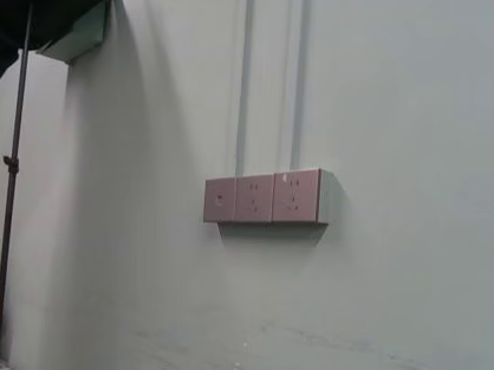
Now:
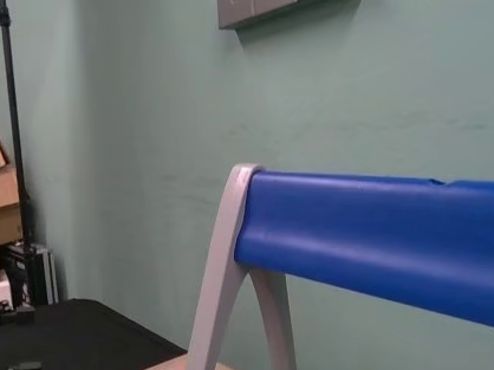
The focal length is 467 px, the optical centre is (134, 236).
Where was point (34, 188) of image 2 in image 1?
[7, 304]
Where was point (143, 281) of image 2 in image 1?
out of view
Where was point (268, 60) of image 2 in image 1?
[242, 258]
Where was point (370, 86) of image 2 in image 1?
[326, 307]
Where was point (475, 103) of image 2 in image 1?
[410, 348]
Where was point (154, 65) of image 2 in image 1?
[141, 229]
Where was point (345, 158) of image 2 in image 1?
[301, 363]
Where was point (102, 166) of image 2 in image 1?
[78, 302]
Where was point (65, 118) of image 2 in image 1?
[50, 248]
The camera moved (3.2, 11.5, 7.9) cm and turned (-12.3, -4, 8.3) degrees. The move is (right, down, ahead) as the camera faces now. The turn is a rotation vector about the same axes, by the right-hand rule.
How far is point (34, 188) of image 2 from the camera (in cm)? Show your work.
Match in image 1: (7, 304)
Lens distortion: small
Without the rotation = (7, 304) rotated by (12.3, 4, -8.3) degrees = (46, 218)
Disparity in y = 218 - 188 = 30 px
Pixels from centre = 218 - 236 = -18 px
Depth = (focal length * move down - pixels from centre * move ahead) / disparity = (467 * 11.5 - (-18) * 7.9) / 30 = (5370.5 - (-142.2)) / 30 = 5512.7 / 30 = 183.8 cm
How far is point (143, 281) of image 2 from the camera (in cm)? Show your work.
Match in image 1: out of view, so can't triangulate
Depth by eye ≈ 125.8 cm
